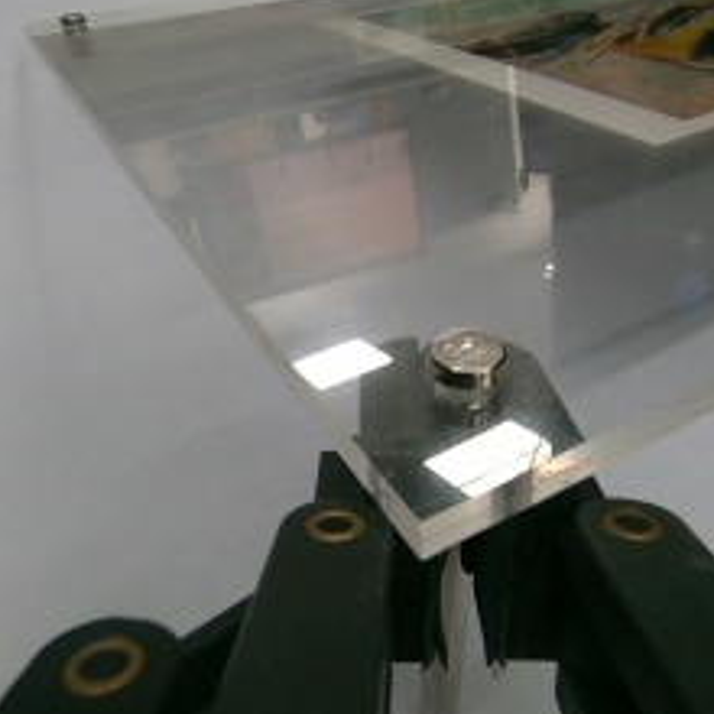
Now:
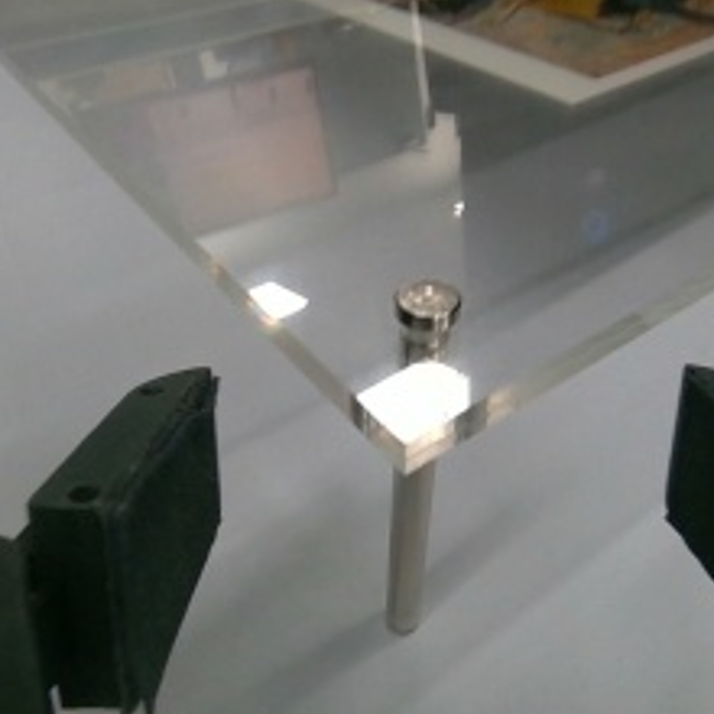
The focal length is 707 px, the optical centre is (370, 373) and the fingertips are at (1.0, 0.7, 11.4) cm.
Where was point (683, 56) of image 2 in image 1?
out of view
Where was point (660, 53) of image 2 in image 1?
out of view
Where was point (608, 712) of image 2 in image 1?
out of view
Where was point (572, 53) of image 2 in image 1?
[660, 95]
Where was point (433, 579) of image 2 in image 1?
[477, 672]
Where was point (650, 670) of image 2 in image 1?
out of view
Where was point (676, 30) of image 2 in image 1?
out of view
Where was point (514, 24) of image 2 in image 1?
[597, 67]
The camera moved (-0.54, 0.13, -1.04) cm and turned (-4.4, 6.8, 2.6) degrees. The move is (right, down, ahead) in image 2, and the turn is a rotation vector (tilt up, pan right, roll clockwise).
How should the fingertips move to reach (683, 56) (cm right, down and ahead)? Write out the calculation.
Same point in image 1: out of view, so can't triangulate
Depth by eye: about 15.6 cm
Right of the camera = (x - centre x) * depth / focal length = (683 - 370) * 15.6 / 707 = 6.9 cm
Down from the camera = (y - centre y) * depth / focal length = (56 - 373) * 15.6 / 707 = -7.0 cm
From the fingertips = (right, down, depth) - fingertips = (6.9, -7.0, 15.6) - (1.0, 0.7, 11.4) = (5.9, -7.7, 4.2) cm
Would closing now pinch that exact spot? no
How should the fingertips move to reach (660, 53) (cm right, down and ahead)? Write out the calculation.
Same point in image 1: out of view, so can't triangulate
Depth by eye: about 15.7 cm
Right of the camera = (x - centre x) * depth / focal length = (660 - 370) * 15.7 / 707 = 6.4 cm
Down from the camera = (y - centre y) * depth / focal length = (53 - 373) * 15.7 / 707 = -7.1 cm
From the fingertips = (right, down, depth) - fingertips = (6.4, -7.1, 15.7) - (1.0, 0.7, 11.4) = (5.4, -7.8, 4.3) cm
Would closing now pinch that exact spot? no
